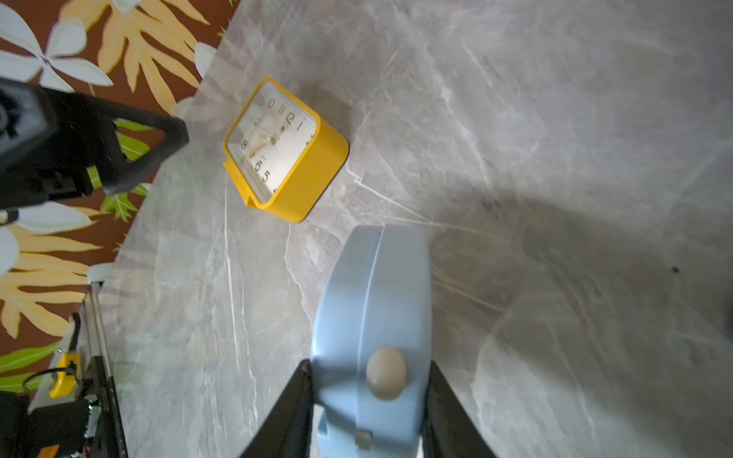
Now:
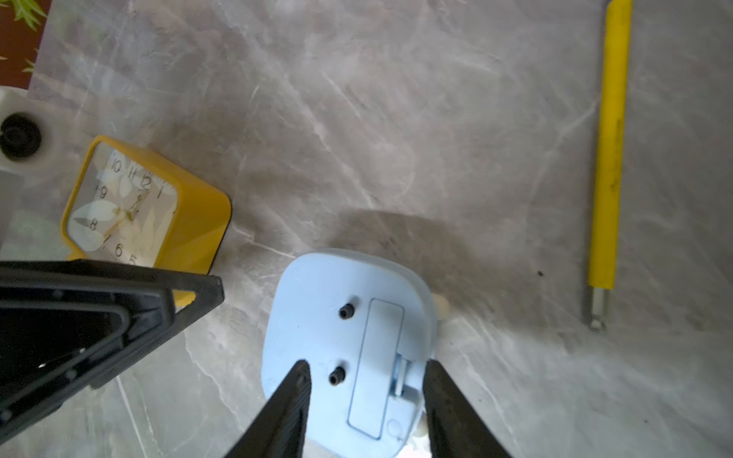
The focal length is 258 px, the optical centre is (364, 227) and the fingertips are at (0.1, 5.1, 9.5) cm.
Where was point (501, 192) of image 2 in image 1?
[643, 176]
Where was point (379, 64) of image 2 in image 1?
[525, 38]
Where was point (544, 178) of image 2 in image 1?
[709, 168]
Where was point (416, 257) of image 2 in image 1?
[520, 224]
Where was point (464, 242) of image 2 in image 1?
[582, 220]
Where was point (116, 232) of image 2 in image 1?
[259, 152]
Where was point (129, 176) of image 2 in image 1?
[278, 111]
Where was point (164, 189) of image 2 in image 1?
[304, 123]
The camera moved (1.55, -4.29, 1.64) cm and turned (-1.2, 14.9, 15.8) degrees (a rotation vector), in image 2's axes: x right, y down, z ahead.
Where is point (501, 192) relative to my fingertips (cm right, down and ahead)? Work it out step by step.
In image 1: (643, 176)
Lens distortion: small
Without the rotation = (643, 176) rotated by (1.2, -14.9, -15.8) degrees = (510, 128)
Parallax in y = 128 - 192 = -64 px
Pixels from centre = 128 - 227 = -99 px
Depth = (focal length · move down - pixels from centre · move ahead) / parallax = (258 · (-4.29) - (-99) · 1.64) / (-64) = (-1106.82 - (-162.36)) / (-64) = -944.46 / (-64) = 14.8 cm
Right of the camera = (x - centre x) · depth / focal length = (501 - 364) · 14.8 / 258 = 7.9 cm
Down from the camera = (y - centre y) · depth / focal length = (192 - 227) · 14.8 / 258 = -2.0 cm
From the fingertips = (right, down, depth) - fingertips = (7.9, -2.0, 14.8) - (0.1, 5.1, 9.5) = (7.8, -7.1, 5.3) cm
Is that point where the fingertips would close? no
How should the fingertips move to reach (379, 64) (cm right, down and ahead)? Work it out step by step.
In image 1: (525, 38)
Lens distortion: small
Without the rotation = (525, 38) rotated by (1.2, -14.9, -15.8) degrees = (394, 22)
Parallax in y = 22 - 64 = -42 px
Pixels from centre = 22 - 227 = -205 px
Depth = (focal length · move down - pixels from centre · move ahead) / parallax = (258 · (-4.29) - (-205) · 1.64) / (-42) = (-1106.82 - (-336.2)) / (-42) = -770.62 / (-42) = 18.3 cm
Right of the camera ≈ 1.1 cm
Down from the camera ≈ -10.8 cm
From the fingertips = (right, down, depth) - fingertips = (1.1, -10.8, 18.3) - (0.1, 5.1, 9.5) = (1.0, -15.9, 8.8) cm
Is that point where the fingertips would close? no
